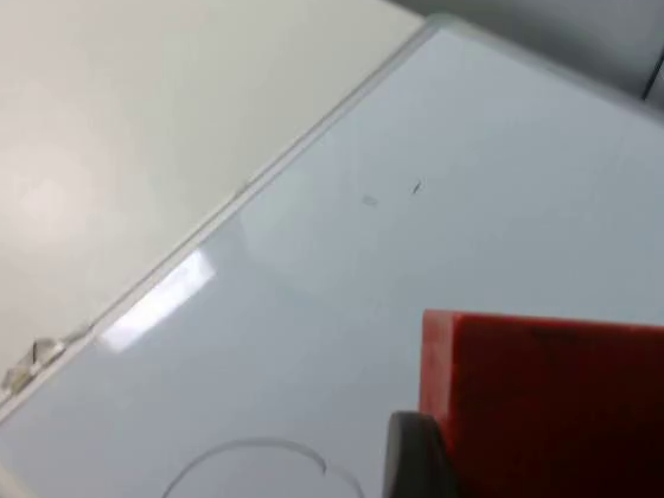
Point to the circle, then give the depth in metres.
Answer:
(251, 487), 0.466 metres

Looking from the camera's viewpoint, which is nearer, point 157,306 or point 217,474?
point 217,474

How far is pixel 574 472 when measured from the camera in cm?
10.1

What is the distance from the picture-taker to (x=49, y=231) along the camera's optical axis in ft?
1.95

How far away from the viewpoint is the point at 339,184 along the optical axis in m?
0.61

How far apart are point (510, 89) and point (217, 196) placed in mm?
279

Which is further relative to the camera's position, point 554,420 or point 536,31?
point 536,31

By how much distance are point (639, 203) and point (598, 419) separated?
526 mm

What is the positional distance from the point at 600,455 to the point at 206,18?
0.71 meters

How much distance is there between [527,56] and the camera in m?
0.68

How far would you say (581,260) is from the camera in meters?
0.56

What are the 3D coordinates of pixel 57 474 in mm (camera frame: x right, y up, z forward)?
(-183, -151, 476)

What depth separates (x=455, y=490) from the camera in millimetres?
92

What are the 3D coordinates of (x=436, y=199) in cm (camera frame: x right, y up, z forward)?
(8.5, 4.0, 59.2)

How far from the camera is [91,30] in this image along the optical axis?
0.74m

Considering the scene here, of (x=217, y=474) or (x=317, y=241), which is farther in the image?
(x=317, y=241)

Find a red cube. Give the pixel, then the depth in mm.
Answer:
[562, 406], 102 mm

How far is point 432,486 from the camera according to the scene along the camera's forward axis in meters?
0.09

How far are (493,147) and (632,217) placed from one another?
0.12 metres
